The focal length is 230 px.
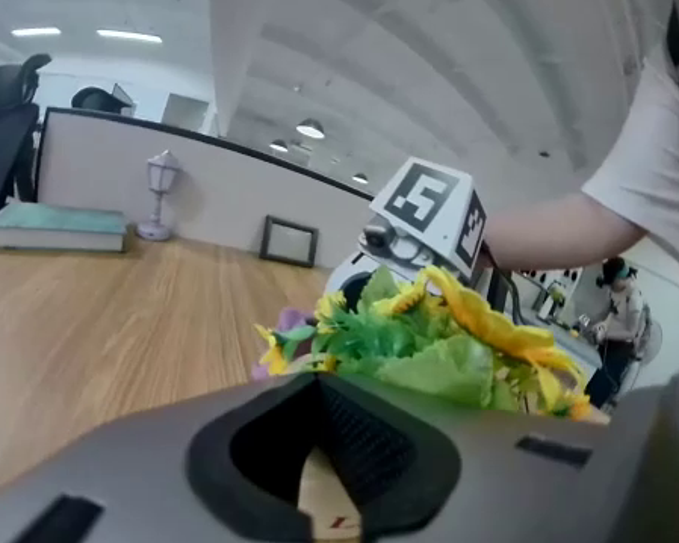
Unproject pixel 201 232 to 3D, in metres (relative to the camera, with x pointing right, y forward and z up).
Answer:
(-0.334, 0.488, 0.095)

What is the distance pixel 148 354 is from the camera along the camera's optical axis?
161 millimetres

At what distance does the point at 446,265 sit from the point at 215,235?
1.699 ft

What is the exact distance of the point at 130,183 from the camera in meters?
0.362

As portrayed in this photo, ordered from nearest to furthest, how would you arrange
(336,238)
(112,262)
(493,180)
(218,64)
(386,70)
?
(112,262)
(336,238)
(218,64)
(386,70)
(493,180)

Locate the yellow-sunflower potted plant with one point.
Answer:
(448, 360)

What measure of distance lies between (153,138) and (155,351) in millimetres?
475

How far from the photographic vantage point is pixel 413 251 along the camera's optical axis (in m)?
0.187

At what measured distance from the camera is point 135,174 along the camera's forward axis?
361 millimetres

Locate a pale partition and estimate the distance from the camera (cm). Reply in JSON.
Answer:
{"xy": [229, 194], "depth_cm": 48.7}

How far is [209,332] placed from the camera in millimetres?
230

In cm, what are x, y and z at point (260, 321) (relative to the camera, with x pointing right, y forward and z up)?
(-10.6, 29.4, -6.9)

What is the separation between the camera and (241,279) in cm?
39.2

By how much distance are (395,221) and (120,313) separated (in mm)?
298

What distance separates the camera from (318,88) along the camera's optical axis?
369.6 centimetres

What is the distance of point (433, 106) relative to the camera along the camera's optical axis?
3.442 m

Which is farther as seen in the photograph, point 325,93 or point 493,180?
point 493,180

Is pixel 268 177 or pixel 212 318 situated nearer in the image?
pixel 212 318

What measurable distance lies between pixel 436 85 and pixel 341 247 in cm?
395.0
